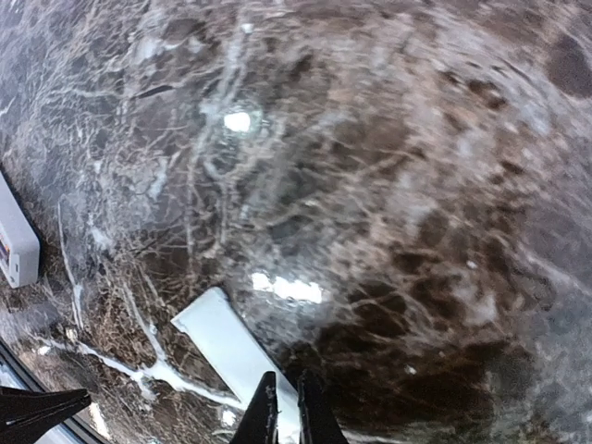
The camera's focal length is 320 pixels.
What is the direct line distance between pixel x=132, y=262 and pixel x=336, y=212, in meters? Just about 0.083m.
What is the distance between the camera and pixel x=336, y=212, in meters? 0.082m or so.
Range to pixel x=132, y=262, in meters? The camera is 0.115m from pixel x=132, y=262.
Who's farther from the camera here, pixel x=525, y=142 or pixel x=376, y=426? I think pixel x=376, y=426.
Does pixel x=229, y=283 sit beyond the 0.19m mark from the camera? No
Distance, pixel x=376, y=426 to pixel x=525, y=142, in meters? I'd say 0.097m.
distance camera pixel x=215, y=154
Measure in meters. It's roughly 0.092m from the lens.
